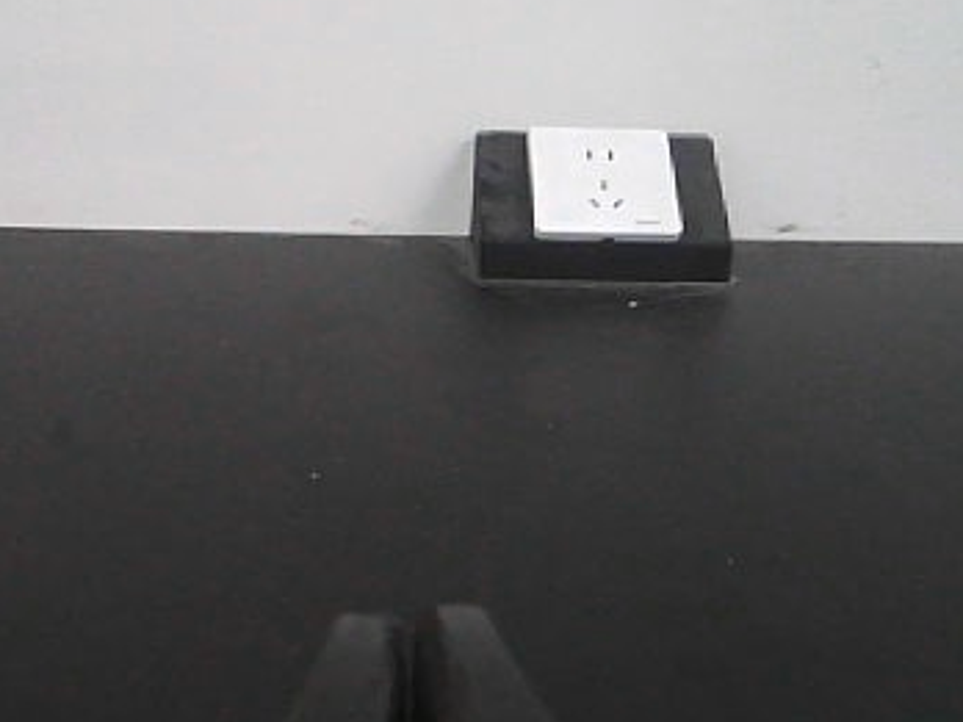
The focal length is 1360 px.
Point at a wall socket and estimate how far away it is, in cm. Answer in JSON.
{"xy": [599, 183], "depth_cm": 80.8}
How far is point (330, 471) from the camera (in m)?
0.560
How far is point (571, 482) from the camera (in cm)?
55.3
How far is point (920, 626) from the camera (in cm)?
45.8
